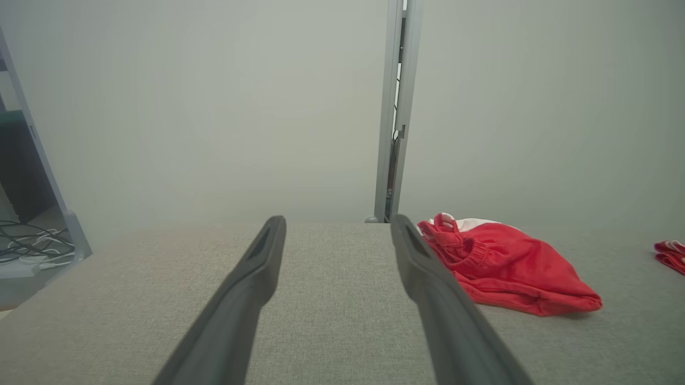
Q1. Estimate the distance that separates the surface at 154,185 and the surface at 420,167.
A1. approximately 72.2 cm

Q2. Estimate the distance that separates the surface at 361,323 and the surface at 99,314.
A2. approximately 27.8 cm

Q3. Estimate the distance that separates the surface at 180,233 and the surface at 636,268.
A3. approximately 68.0 cm

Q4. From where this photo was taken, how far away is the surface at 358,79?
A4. approximately 61.4 cm

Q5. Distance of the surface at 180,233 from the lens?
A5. approximately 42.9 cm

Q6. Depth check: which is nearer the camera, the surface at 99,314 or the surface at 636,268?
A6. the surface at 99,314

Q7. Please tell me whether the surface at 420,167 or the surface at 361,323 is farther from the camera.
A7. the surface at 420,167

